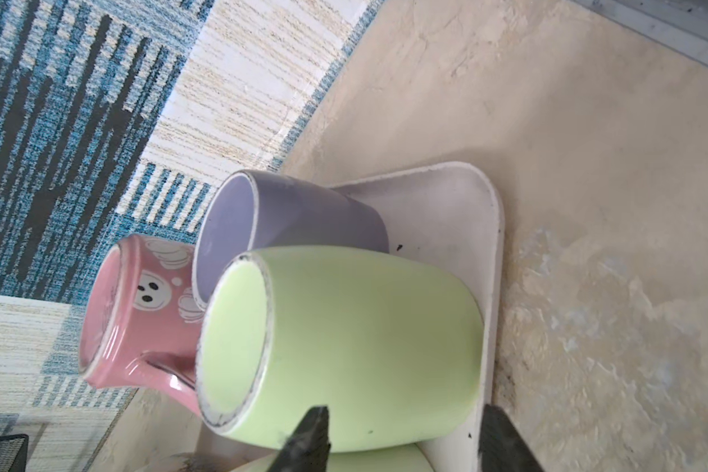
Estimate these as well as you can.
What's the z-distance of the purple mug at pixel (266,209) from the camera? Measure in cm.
approximately 18.1 centimetres
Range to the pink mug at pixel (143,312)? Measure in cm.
approximately 21.1 centimetres
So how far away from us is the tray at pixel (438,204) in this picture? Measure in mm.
approximately 221 millimetres
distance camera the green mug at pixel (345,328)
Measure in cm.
approximately 13.7 centimetres
